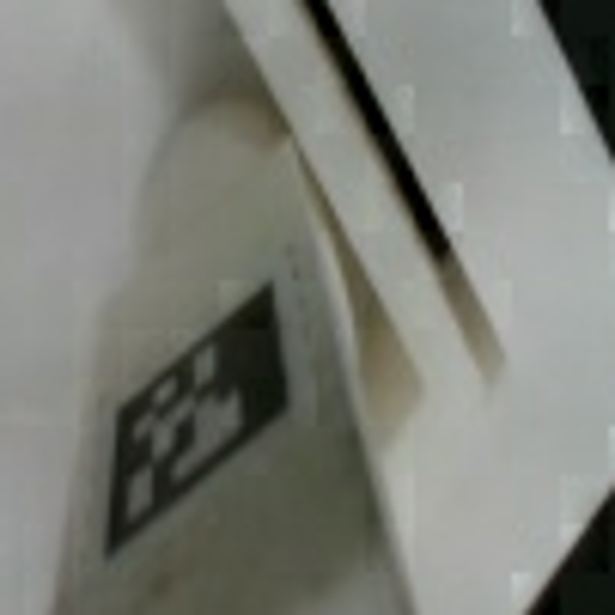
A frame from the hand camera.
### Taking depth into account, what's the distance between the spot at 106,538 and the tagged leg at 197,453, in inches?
0.4 inches

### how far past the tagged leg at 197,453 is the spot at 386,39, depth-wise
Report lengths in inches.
1.4 inches

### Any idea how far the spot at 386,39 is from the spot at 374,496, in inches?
2.4 inches

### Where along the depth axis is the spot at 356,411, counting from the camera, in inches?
3.3 inches

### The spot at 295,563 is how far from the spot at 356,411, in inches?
0.5 inches

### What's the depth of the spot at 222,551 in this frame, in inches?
3.2 inches

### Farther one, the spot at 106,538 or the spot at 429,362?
the spot at 429,362

